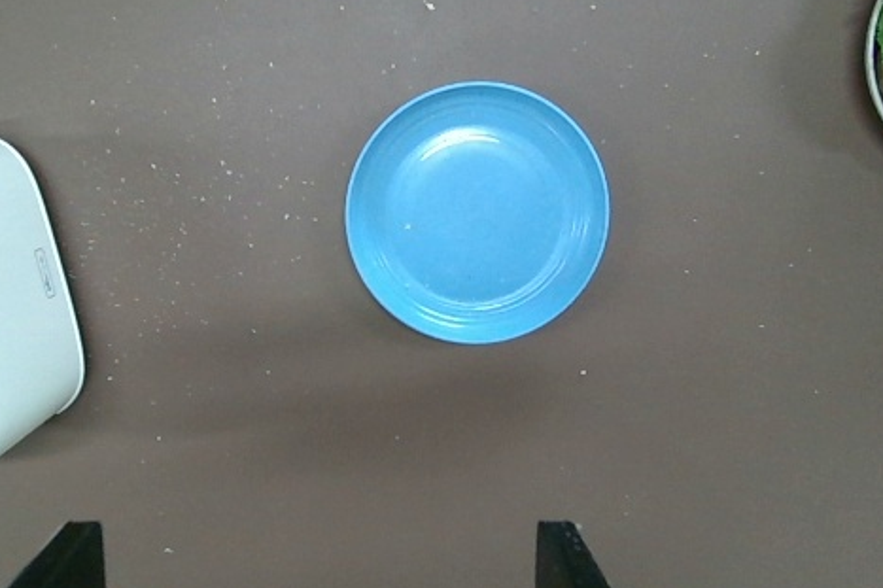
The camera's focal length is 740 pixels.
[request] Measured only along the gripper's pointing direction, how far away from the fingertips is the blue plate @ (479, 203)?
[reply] 41 centimeters
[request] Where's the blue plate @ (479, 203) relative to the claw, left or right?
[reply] Right
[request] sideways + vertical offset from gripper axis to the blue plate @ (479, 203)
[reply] 9 centimeters to the right / 7 centimeters up
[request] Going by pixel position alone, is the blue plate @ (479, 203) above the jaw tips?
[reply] Yes
